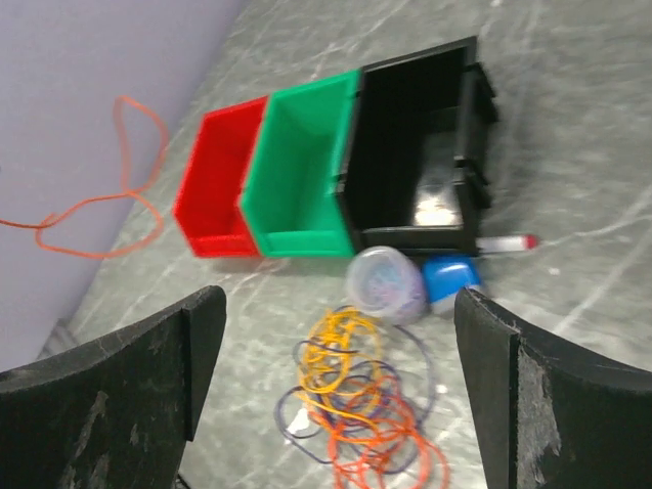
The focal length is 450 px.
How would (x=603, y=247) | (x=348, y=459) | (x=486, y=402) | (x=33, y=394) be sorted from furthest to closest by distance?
1. (x=348, y=459)
2. (x=603, y=247)
3. (x=486, y=402)
4. (x=33, y=394)

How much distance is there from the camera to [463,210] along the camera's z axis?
0.336m

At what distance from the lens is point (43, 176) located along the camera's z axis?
0.693 m

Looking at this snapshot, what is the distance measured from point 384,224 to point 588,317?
20.2 centimetres

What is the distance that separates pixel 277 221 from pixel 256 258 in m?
0.069

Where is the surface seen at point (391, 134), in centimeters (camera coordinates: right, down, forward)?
(6.9, -11.5, 46.2)

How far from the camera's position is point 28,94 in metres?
0.654

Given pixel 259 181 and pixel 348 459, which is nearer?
pixel 348 459

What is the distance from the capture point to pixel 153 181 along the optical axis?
0.767 metres

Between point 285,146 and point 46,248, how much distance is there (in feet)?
1.503

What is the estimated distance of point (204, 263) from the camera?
23.79 inches

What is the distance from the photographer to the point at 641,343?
288 mm

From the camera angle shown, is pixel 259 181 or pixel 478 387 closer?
pixel 478 387

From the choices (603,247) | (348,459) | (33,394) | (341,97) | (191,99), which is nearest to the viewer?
(33,394)

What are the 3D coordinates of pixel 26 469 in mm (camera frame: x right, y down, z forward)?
(-41, 31, 63)

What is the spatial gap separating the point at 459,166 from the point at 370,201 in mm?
112

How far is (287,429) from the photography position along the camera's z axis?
1.429 ft

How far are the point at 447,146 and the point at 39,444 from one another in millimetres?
424

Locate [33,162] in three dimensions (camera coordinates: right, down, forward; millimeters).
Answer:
(-431, -122, 681)

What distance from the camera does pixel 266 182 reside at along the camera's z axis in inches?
19.26

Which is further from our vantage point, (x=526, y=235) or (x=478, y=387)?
(x=526, y=235)

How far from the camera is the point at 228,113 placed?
1.808ft
